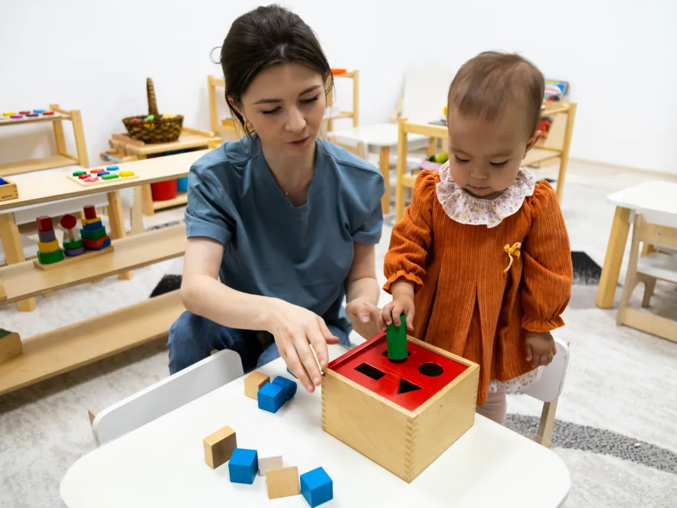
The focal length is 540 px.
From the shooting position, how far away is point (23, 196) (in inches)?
63.7

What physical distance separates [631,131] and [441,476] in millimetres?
4107

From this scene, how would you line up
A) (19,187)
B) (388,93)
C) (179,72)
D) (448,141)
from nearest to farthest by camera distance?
(448,141) < (19,187) < (179,72) < (388,93)

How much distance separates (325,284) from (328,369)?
40 cm

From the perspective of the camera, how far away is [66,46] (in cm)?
297

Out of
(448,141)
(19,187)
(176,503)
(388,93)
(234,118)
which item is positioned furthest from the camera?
(388,93)

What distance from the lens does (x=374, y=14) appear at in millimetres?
4334

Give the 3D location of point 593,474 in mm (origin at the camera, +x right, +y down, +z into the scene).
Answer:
(665, 573, 1402)

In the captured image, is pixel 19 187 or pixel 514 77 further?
pixel 19 187

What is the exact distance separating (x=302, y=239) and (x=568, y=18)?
3.92 m

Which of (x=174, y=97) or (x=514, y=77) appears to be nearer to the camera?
(x=514, y=77)

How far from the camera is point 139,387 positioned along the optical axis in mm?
1765

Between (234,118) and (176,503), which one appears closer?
(176,503)

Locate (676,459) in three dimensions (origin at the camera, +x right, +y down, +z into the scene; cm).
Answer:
(91, 55, 145)

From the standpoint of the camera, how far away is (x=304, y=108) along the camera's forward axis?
99cm

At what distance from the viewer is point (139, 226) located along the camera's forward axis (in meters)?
2.52

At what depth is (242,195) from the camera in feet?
3.56

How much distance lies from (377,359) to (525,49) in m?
4.31

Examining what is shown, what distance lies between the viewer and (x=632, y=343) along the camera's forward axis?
1987 mm

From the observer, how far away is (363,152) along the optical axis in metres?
3.15

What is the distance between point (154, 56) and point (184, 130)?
0.47 meters

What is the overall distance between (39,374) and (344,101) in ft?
10.6

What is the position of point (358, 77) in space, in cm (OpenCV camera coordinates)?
(16, -134, 413)
